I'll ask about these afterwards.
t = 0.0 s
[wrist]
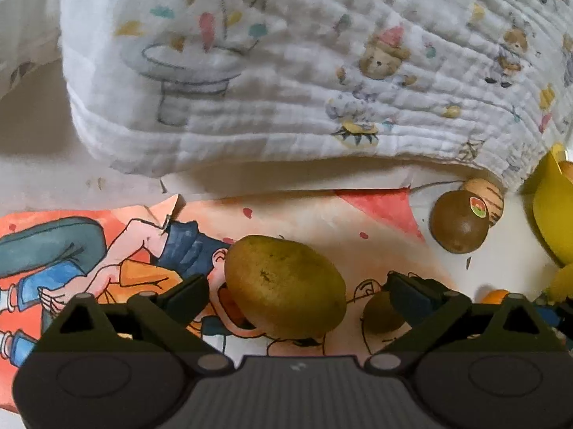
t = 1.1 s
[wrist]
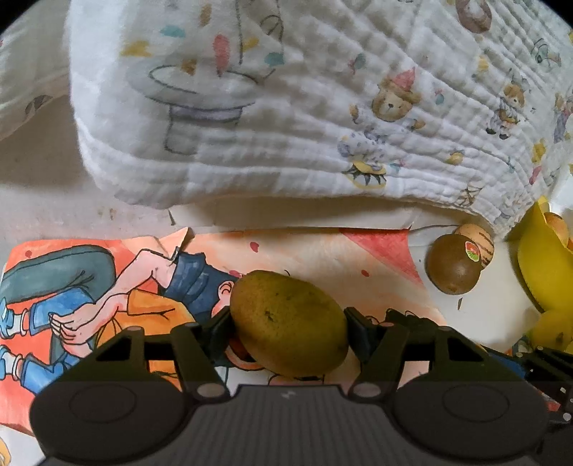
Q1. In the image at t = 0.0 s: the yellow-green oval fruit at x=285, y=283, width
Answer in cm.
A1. 6.2

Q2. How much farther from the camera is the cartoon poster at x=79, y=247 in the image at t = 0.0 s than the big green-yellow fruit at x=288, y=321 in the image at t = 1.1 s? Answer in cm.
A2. 3.7

